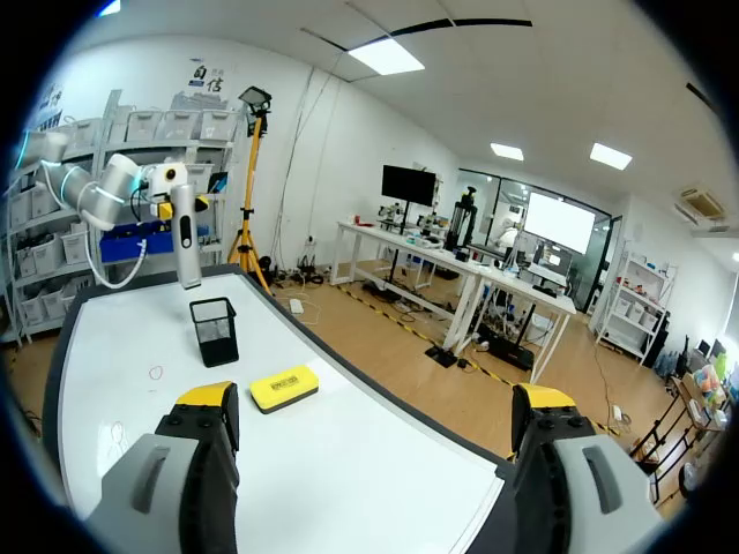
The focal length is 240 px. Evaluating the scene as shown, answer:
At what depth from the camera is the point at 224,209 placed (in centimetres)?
160.7

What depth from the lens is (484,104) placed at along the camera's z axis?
7.555ft

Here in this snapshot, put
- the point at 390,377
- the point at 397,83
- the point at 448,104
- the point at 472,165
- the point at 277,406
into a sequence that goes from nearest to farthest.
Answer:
the point at 277,406, the point at 390,377, the point at 397,83, the point at 448,104, the point at 472,165

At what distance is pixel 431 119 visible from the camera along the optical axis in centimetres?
340.2

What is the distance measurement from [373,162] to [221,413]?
3.824 meters

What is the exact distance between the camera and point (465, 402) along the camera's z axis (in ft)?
4.592

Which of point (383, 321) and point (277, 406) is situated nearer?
point (277, 406)

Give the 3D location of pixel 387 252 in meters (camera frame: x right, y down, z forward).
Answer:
(0.217, -0.556, 4.439)

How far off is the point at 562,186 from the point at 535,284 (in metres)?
4.440

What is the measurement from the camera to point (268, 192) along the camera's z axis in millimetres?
2412

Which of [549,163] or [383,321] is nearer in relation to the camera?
[383,321]

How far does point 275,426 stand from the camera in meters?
0.280

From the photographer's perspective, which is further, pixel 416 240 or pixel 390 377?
pixel 416 240

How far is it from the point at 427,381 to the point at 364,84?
357.5 centimetres

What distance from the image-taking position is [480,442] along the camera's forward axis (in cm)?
107.9

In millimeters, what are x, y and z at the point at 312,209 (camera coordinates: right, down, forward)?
(-806, -932, 2942)

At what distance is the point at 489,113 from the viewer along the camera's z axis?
252.4 cm

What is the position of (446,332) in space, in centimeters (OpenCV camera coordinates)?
(69.2, 49.4, 228.0)

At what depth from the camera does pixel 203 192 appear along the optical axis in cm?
139.7

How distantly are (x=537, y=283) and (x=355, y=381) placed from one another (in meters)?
1.911

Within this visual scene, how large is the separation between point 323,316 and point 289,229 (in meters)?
1.301

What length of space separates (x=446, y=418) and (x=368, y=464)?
1.231m

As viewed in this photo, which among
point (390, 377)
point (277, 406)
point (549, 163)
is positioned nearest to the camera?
point (277, 406)
